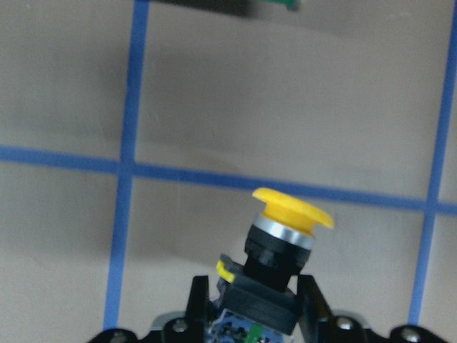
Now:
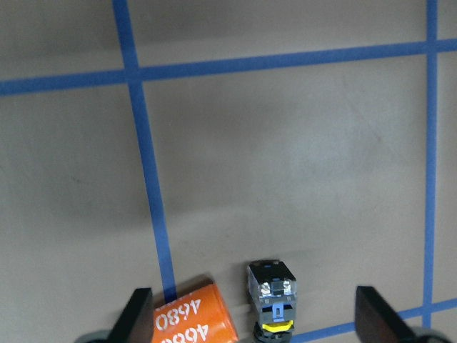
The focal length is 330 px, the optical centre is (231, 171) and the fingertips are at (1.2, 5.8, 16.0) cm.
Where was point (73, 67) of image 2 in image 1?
[69, 148]
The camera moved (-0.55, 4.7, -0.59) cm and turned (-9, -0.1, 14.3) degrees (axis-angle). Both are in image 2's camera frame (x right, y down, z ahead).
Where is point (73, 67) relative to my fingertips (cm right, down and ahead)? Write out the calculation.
In image 1: (69, 148)
Lens distortion: small
Without the rotation = (69, 148) rotated by (9, 0.1, -14.3) degrees = (60, 137)
Parallax in y = 137 − 67 = 70 px
Pixels from centre = 137 − 171 = -34 px
Depth = (focal length × move down − pixels from centre × move ahead) / parallax = (330 × 4.7 − (-34) × (-0.59)) / 70 = (1551 − 20.06) / 70 = 1530.94 / 70 = 21.9 cm
Right of the camera = (x − centre x) × depth / focal length = (73 − 231) × 21.9 / 330 = -10.5 cm
Down from the camera = (y − centre y) × depth / focal length = (67 − 171) × 21.9 / 330 = -6.9 cm
Offset = (right, down, depth) − fingertips = (-10.5, -6.9, 21.9) − (1.2, 5.8, 16.0) = (-11.7, -12.7, 5.9) cm
Between the fingers? no
